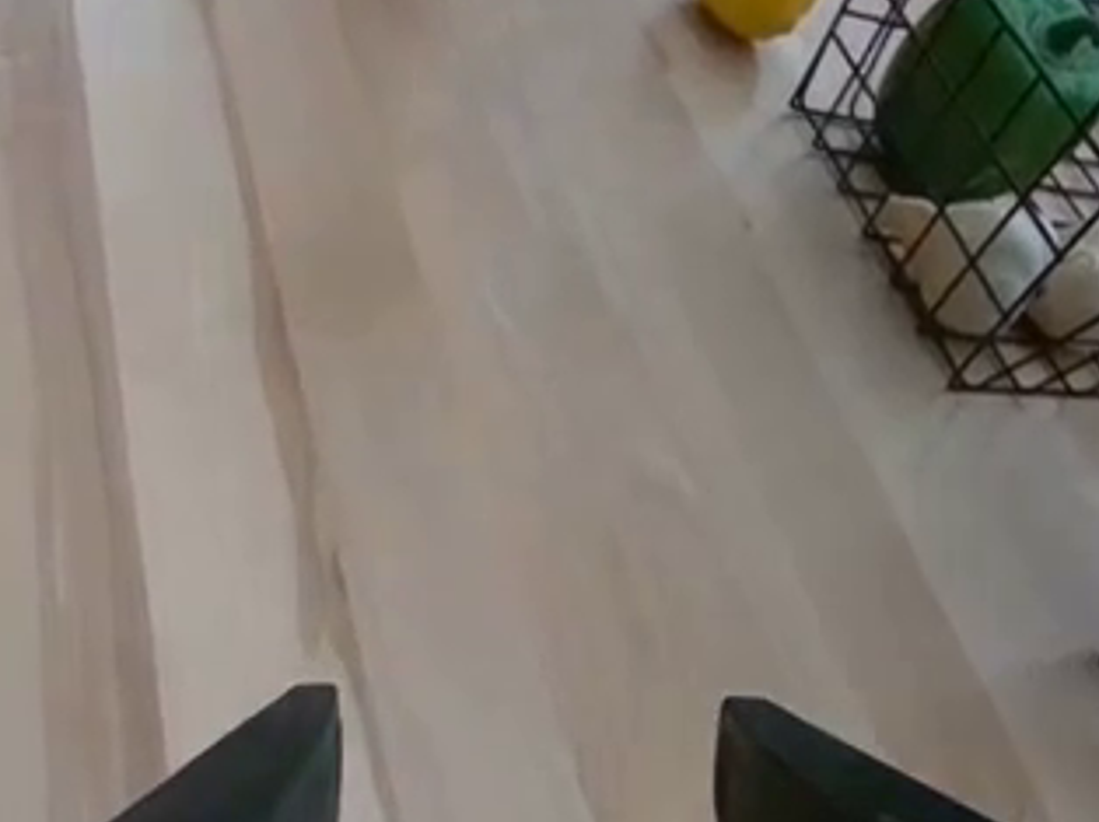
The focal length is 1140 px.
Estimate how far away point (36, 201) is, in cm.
30.9
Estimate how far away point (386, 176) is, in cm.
36.6
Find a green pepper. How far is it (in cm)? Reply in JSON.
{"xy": [988, 78], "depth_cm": 42.6}
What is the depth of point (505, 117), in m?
0.41
